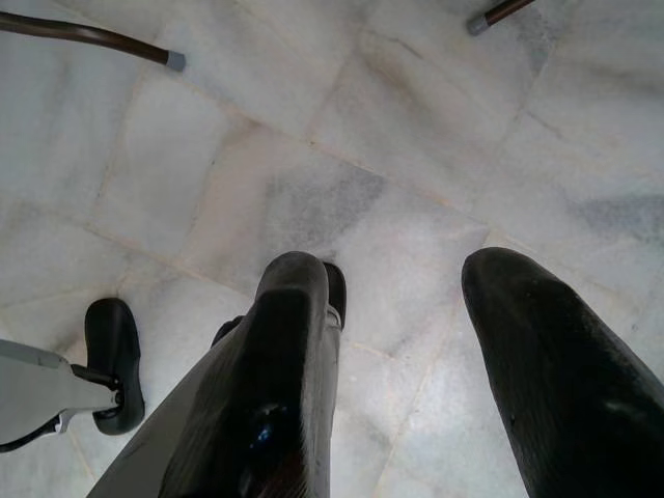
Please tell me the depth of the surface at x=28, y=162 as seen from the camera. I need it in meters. It's about 0.617 meters away.
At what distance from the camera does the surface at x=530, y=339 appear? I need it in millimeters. I'd say 67 millimeters.
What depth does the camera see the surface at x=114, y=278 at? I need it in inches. Depth: 24.7 inches.
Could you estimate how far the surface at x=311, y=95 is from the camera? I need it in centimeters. The depth is 63.3 centimeters.
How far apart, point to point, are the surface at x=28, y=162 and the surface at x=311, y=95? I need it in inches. Looks like 17.0 inches.
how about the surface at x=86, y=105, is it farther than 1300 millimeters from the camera Nope
